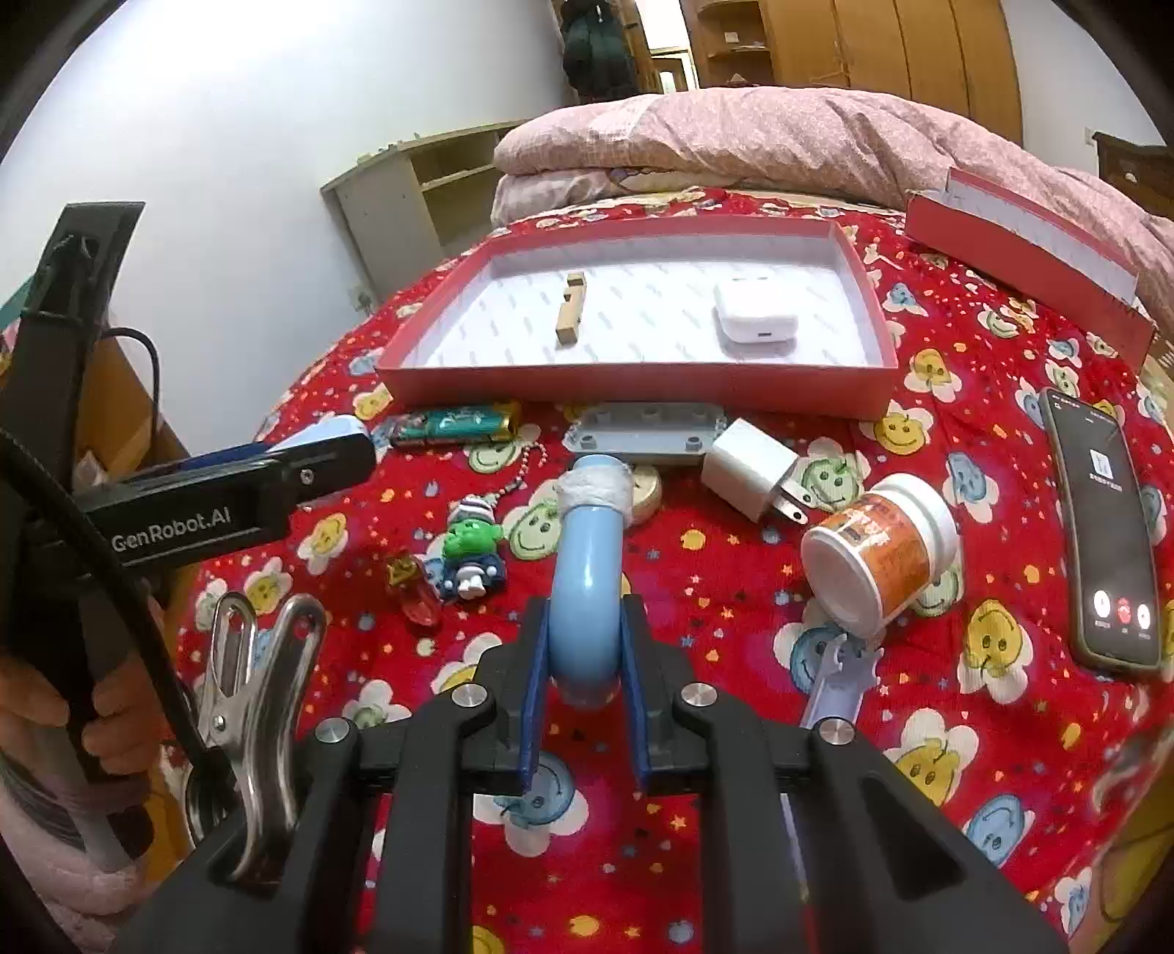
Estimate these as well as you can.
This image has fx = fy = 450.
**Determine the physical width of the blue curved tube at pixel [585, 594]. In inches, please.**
0.7 inches

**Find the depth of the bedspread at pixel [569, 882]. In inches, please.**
4.1 inches

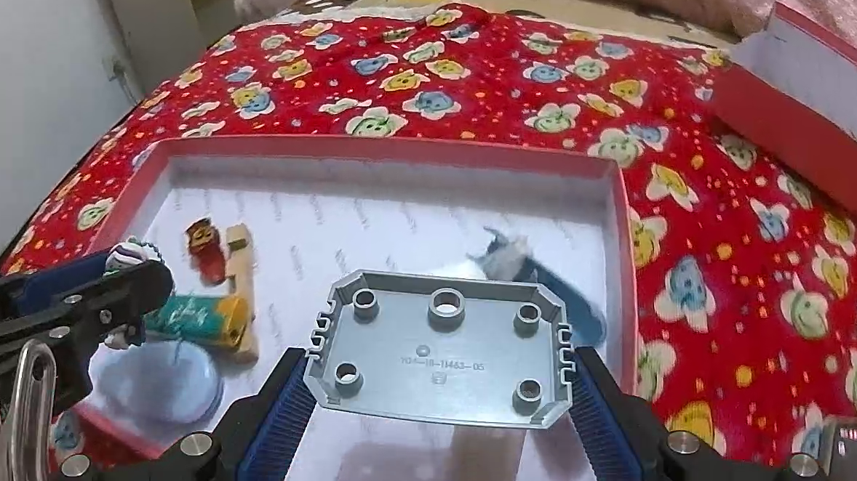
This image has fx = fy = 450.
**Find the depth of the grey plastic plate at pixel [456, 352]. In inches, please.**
4.5 inches

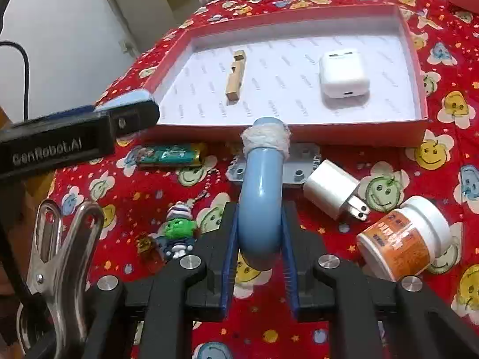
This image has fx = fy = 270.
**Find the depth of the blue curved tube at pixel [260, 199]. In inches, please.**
4.4 inches

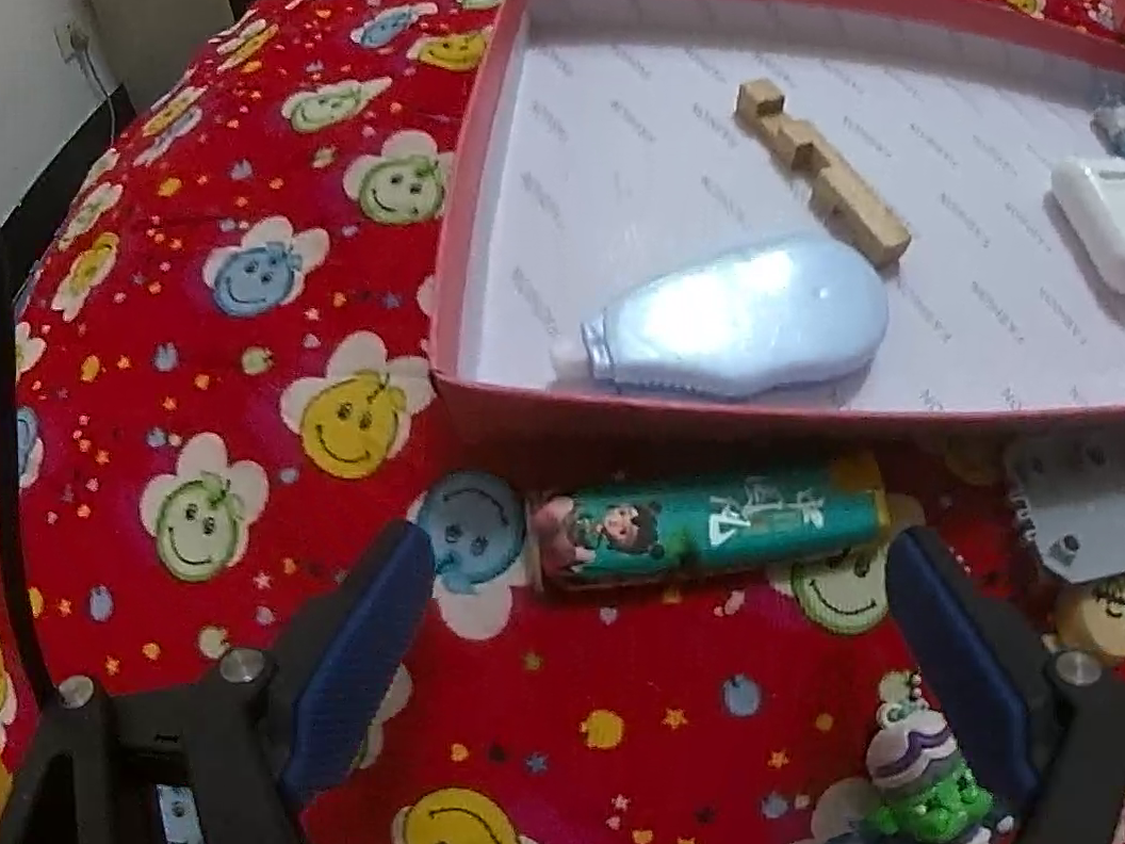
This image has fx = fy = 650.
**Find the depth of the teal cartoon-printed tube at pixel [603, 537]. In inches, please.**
5.2 inches

